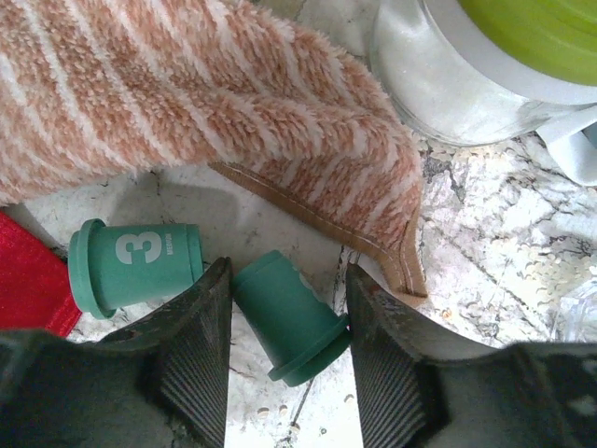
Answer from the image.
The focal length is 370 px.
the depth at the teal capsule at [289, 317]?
12.5cm

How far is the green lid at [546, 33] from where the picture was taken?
8.0cm

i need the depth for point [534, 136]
16.1cm

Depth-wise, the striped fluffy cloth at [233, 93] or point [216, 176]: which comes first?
The striped fluffy cloth at [233, 93]

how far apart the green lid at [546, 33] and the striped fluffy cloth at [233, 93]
7.8cm

